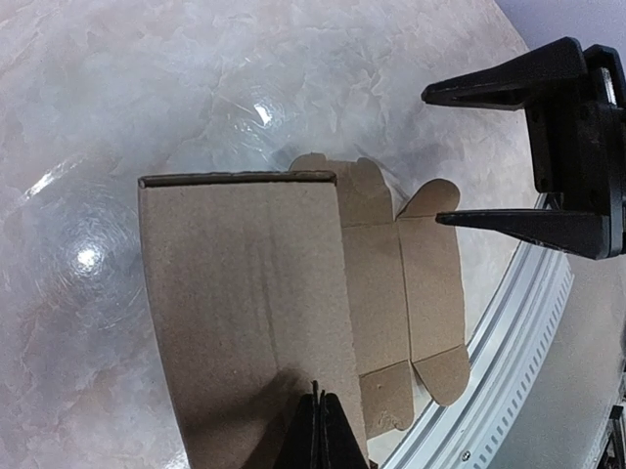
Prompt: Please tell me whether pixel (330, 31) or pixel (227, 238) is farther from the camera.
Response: pixel (330, 31)

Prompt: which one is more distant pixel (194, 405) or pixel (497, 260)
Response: pixel (497, 260)

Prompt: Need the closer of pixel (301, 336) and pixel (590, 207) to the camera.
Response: pixel (301, 336)

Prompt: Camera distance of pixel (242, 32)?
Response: 21.2 cm

